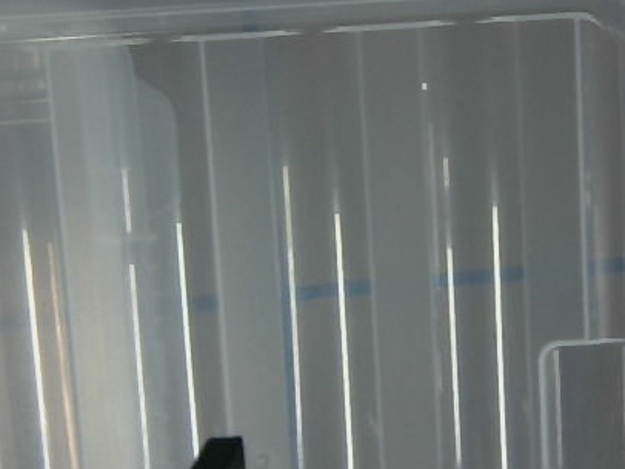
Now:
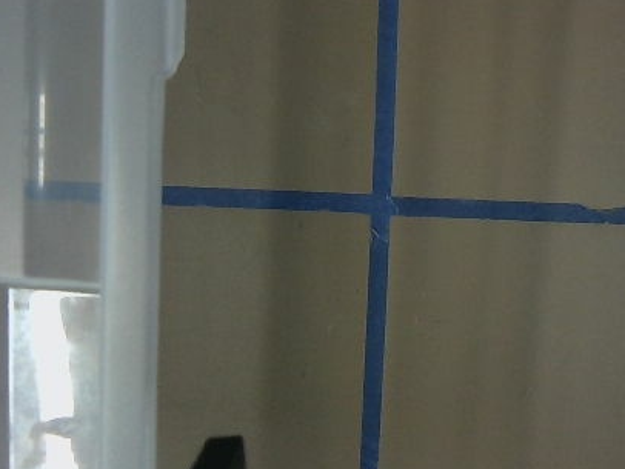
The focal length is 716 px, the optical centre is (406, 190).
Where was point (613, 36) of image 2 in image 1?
out of view
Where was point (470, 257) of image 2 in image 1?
out of view
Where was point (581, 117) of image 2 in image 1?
out of view
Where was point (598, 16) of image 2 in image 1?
out of view
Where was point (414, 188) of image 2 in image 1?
out of view
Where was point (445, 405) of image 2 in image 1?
out of view
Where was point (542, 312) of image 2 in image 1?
out of view
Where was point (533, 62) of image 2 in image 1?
out of view
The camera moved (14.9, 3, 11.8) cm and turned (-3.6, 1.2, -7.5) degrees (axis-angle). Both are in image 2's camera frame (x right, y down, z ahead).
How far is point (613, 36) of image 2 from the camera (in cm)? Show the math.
Match in image 1: out of view, so can't triangulate
Depth by eye ≈ 35.6 cm
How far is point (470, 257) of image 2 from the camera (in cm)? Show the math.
Match in image 1: out of view, so can't triangulate
Depth by eye ≈ 37.1 cm
